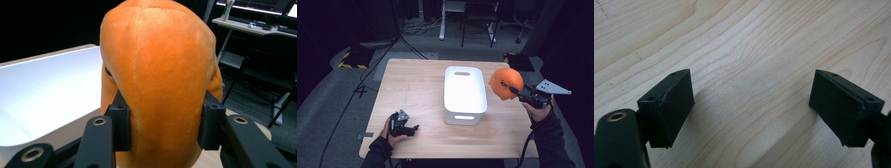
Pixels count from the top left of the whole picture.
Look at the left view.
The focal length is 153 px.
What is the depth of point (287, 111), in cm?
156.1
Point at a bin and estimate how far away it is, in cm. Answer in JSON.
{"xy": [43, 102], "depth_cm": 31.9}
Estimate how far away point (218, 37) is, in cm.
180.9
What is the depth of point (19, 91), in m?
0.28
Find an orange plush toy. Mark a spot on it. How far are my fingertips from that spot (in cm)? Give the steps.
Where the fingertips would meet: at (160, 95), depth ≈ 11.2 cm
Orange plush toy: at (161, 78), depth ≈ 6.9 cm
Ahead = object depth − fingertip depth = 6.9 − 11.2 = -4.3 cm
Right of the fingertips ≈ -0.3 cm
Down from the fingertips ≈ -1.1 cm
Total distance = √(ahead² + right² + down²) = √((-4.3)² + (-0.3)² + (-1.1)²) = 4.4 cm
